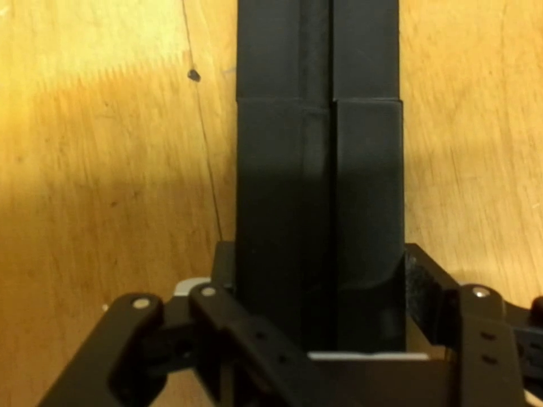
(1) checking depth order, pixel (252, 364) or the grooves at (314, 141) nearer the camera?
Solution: Pixel (252, 364).
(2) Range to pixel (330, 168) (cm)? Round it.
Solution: 16 cm.
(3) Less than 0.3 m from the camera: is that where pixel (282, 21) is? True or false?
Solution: True.
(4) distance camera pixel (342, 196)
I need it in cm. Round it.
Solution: 16 cm.
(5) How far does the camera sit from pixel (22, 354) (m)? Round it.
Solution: 0.17 m.
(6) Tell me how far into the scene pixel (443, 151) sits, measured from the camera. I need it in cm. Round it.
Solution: 18 cm.
